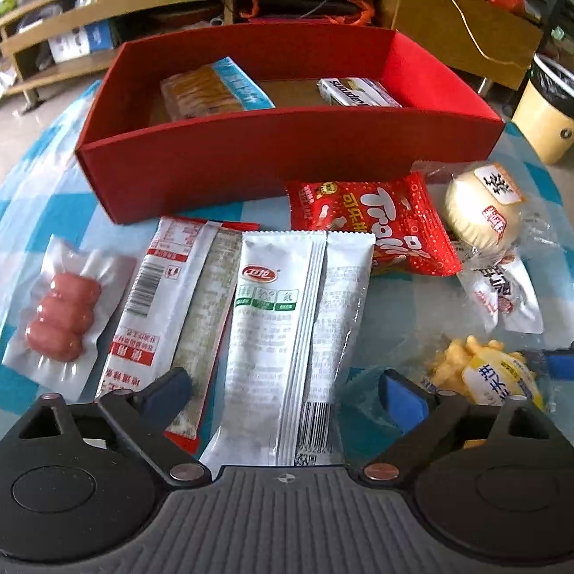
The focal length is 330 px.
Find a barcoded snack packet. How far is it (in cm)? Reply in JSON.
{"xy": [281, 264], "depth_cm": 17.5}
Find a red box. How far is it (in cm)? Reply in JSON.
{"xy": [143, 170], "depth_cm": 16.2}
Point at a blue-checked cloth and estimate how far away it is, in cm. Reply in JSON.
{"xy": [45, 196], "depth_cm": 21.0}
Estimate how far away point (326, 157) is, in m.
0.188
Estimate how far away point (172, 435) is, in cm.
14.5
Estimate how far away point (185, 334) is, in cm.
16.9
